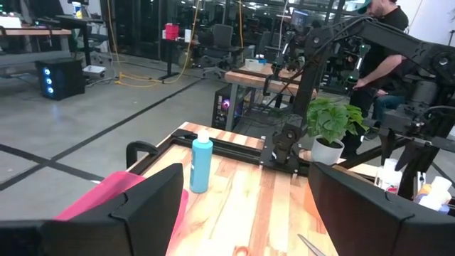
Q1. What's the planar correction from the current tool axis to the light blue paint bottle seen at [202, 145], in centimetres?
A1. left: 7.3; down: 16.4

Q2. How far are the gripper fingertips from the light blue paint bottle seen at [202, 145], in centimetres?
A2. 44.4

